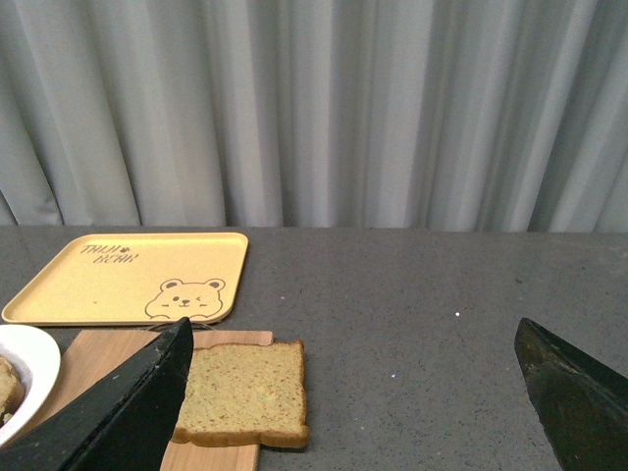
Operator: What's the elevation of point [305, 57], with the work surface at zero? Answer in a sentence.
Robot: Relative to the work surface, the height of point [305, 57] is 29.5 centimeters.
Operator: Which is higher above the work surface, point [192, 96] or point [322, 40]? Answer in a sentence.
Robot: The one that's higher is point [322, 40].
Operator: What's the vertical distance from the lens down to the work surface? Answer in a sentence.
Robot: The camera is 34.6 centimeters above the work surface.
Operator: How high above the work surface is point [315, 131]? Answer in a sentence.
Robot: Measured up from the work surface, point [315, 131] is at 17.9 centimeters.
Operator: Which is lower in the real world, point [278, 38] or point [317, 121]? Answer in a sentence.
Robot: Of point [278, 38] and point [317, 121], point [317, 121] is lower.
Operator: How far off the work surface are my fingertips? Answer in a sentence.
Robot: The fingertips are 27.7 centimeters off the work surface.
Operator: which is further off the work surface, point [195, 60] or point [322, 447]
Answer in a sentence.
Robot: The one that's higher is point [195, 60].
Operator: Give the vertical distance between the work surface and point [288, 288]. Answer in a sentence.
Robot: Measured up from the work surface, point [288, 288] is at 0.0 centimeters.
